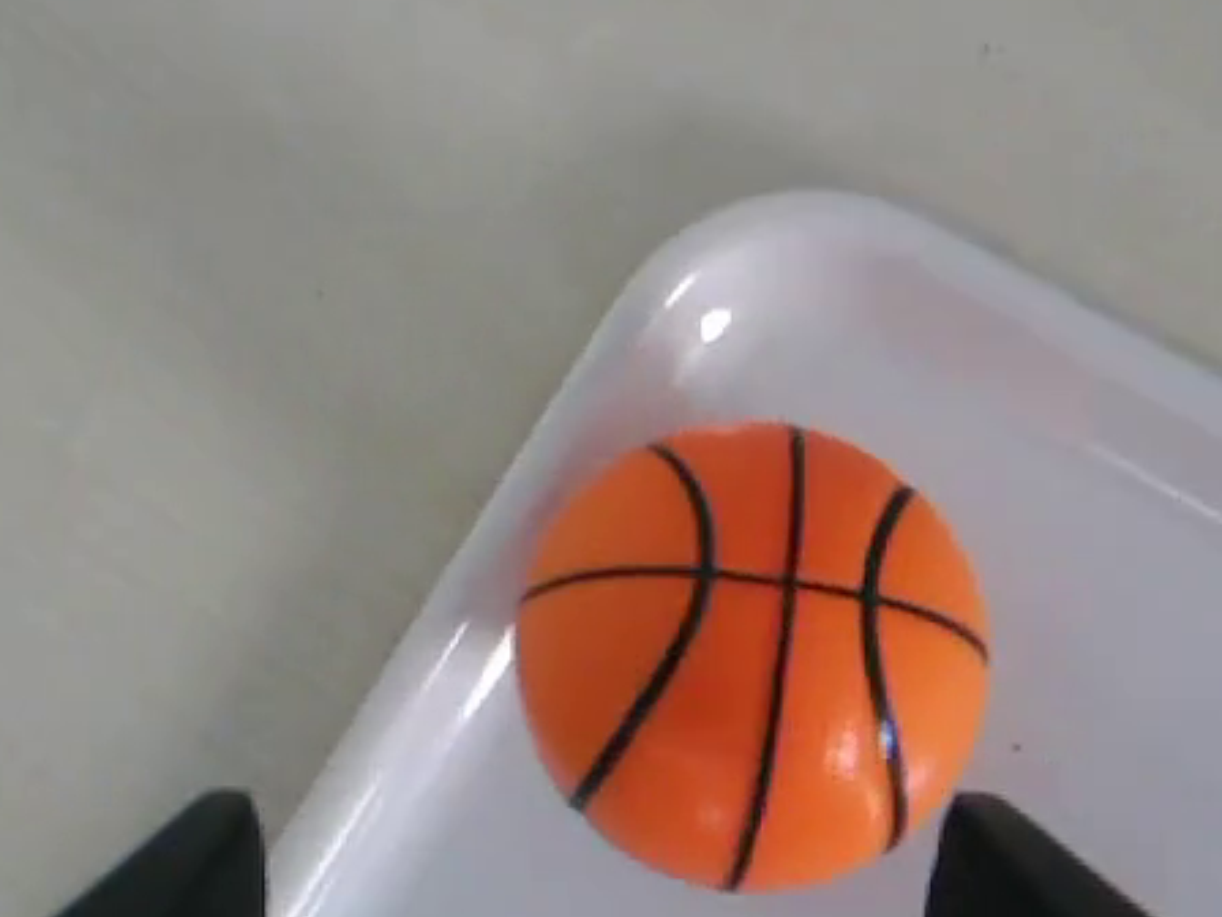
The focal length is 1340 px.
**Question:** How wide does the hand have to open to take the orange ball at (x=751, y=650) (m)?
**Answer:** Maybe 0.056 m.

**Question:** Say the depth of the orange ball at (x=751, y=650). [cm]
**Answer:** 14.6 cm.

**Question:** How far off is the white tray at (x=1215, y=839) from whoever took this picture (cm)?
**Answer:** The depth is 18.6 cm.

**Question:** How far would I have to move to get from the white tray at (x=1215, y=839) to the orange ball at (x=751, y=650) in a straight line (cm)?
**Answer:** I get 8.4 cm.

